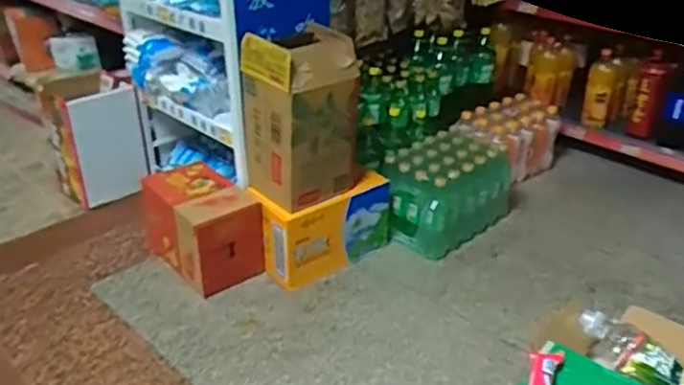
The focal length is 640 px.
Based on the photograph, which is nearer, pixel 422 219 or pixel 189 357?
pixel 189 357

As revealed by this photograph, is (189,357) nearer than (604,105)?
Yes

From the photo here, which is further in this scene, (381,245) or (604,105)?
(604,105)

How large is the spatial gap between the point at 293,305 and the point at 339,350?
0.188 meters

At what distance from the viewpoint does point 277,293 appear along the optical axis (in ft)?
5.300

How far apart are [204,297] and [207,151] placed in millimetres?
716

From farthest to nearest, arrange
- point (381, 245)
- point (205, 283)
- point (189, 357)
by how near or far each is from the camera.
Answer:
point (381, 245), point (205, 283), point (189, 357)

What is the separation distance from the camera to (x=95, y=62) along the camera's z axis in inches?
104.48

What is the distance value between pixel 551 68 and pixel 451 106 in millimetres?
462

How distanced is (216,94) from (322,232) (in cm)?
51.2

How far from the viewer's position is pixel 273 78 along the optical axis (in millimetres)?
1416

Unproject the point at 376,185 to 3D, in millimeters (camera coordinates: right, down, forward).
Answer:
(91, -19, 1660)

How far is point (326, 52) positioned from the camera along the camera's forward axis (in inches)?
58.52

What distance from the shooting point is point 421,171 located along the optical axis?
168.8 cm

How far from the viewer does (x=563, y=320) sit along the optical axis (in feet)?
3.418

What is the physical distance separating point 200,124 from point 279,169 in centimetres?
39.6

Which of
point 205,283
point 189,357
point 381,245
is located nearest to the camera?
point 189,357

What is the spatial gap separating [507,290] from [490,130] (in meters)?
0.565

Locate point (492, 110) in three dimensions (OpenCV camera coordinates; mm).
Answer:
(494, -268, 2080)

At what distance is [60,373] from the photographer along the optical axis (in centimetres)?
139.6

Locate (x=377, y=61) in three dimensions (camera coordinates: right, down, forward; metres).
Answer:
(0.122, -0.444, 2.159)

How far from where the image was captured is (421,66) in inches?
84.38

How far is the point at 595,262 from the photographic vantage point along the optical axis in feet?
5.641
